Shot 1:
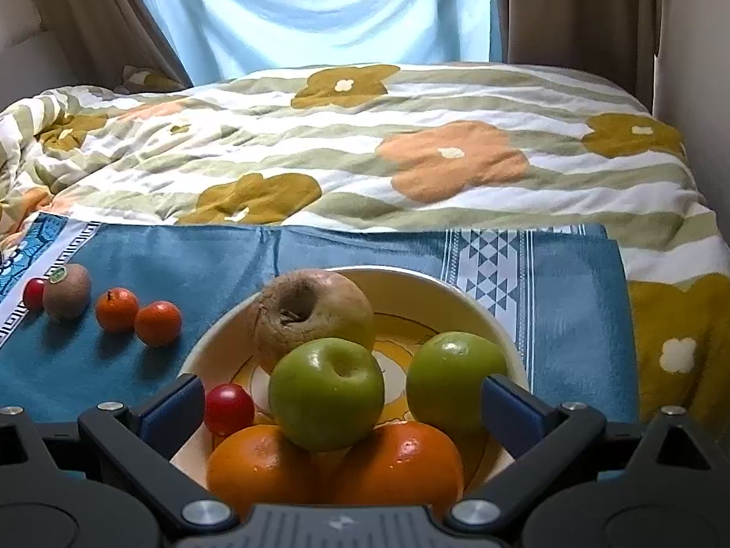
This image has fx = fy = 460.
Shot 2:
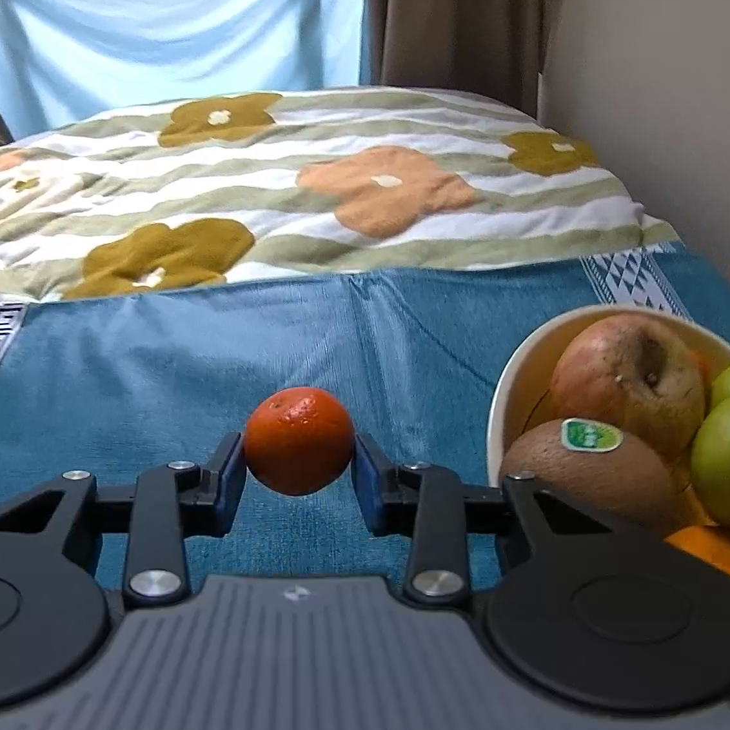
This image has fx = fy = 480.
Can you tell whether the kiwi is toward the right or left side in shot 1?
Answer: left
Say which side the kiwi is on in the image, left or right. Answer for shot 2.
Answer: right
